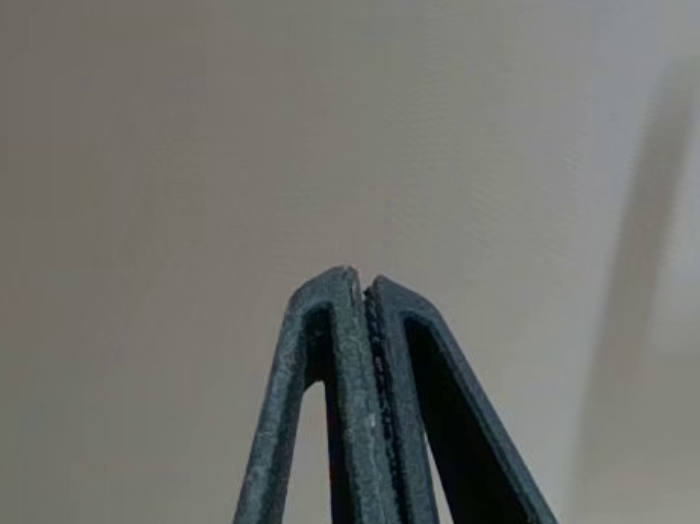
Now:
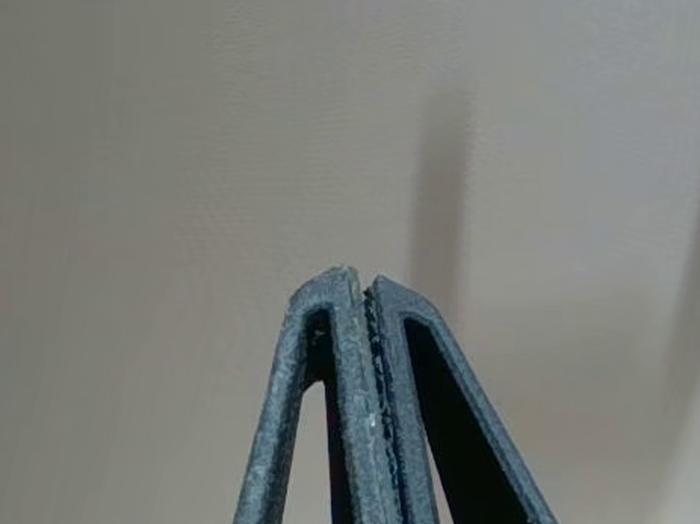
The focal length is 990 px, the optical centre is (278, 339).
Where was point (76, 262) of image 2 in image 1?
[294, 236]
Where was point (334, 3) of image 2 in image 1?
out of view
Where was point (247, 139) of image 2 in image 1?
[482, 111]
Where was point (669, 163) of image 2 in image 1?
out of view
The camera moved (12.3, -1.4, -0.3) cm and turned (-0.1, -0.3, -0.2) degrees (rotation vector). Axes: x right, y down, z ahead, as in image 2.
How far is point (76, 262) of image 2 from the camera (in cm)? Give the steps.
Same point in image 1: (294, 236)
Lens distortion: small
With the camera's turn undone = (294, 236) rotated by (0.1, 0.3, 0.2) degrees = (300, 234)
Disparity in x = 300 - 76 = 224 px
Pixels from centre = 300 - 278 = 22 px
Depth = (focal length * move right - pixels from centre * move ahead) / disparity = (990 * 12.3 - 22 * (-0.3)) / 224 = (12177 - (-6.6)) / 224 = 12183.6 / 224 = 54.4 cm
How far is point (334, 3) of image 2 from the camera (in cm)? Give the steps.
Same point in image 1: out of view, so can't triangulate
Estimated depth ~ 46.5 cm
